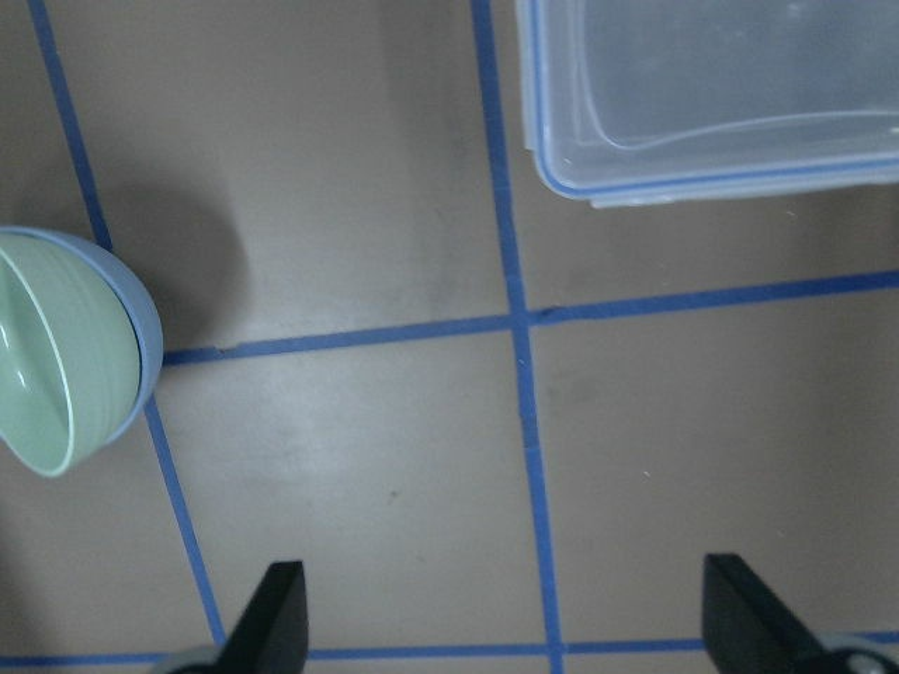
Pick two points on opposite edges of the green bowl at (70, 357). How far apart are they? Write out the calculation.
Real size ≈ 10.9 cm
Edge pixels: (70, 253), (70, 466)
Apparent size = 466 - 253 = 213 px
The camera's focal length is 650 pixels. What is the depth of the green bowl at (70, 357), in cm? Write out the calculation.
Depth = focal length * real size / apparent size = 650 * 10.9 / 213 = 33.3 cm
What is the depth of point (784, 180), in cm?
27.3
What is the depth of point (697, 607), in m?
0.428
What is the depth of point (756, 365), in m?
0.372
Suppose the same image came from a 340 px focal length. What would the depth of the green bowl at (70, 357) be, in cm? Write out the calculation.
Depth = focal length * real size / apparent size = 340 * 10.9 / 213 = 17.4 cm
